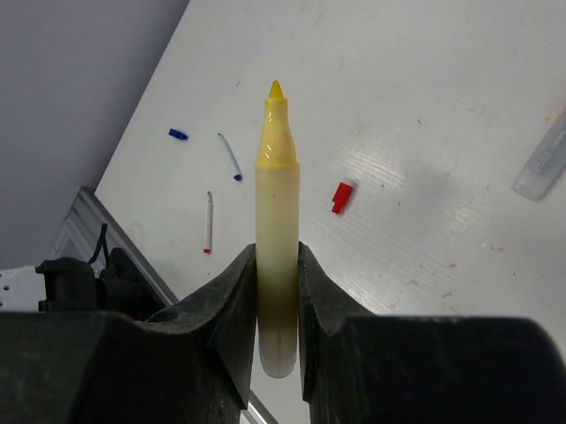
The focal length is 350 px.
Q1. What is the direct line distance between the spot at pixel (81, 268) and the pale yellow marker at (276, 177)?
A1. roughly 44.9 cm

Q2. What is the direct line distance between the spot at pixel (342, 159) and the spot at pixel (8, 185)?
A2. roughly 59.2 cm

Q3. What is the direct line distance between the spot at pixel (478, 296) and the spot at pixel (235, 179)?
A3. roughly 31.8 cm

